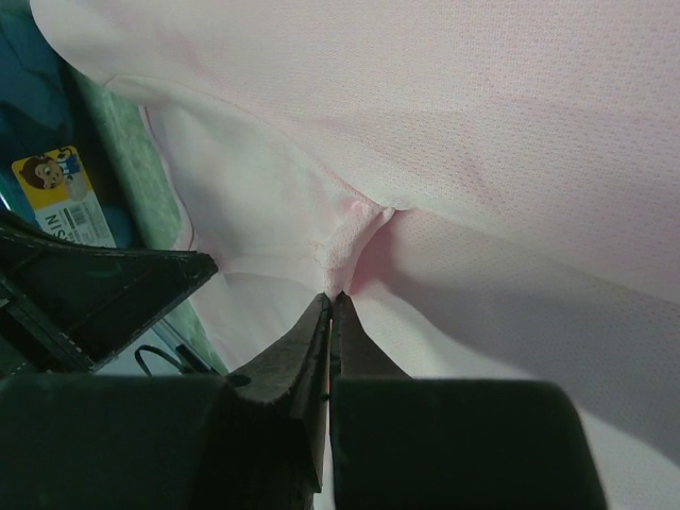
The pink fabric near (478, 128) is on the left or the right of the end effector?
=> right
